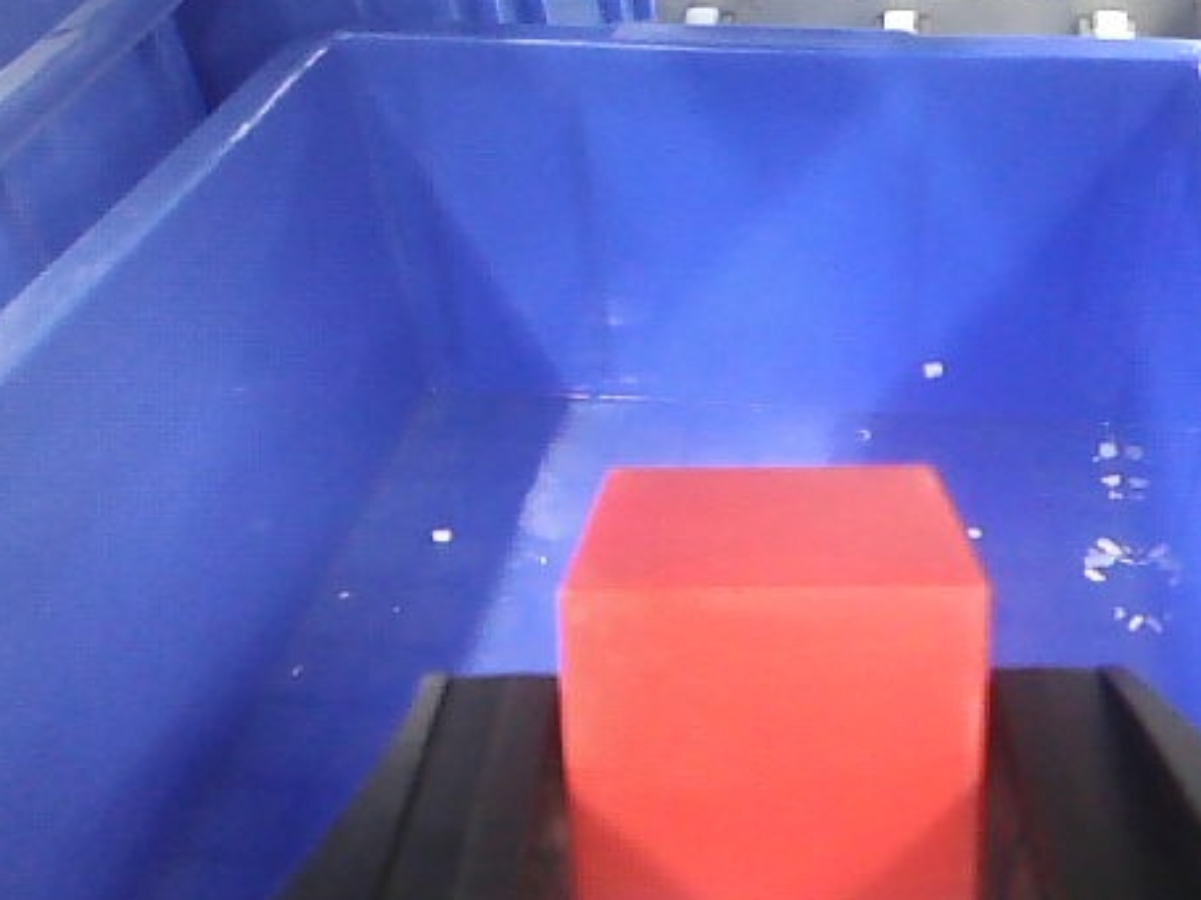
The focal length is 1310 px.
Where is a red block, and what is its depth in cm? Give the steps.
Position in the image: (774, 703)
Opposite edges: (561, 715), (986, 711)
Size in pixels = sqrt((986 - 561)^2 + (715 - 711)^2) = 425 px
Physical size: about 3.4 cm
Distance from the camera = focal length * physical size / size in pixels = 1310 * 3.4 / 425 = 10.5 cm
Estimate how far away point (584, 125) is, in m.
0.52
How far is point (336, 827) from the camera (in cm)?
9.3
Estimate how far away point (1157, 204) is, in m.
0.50
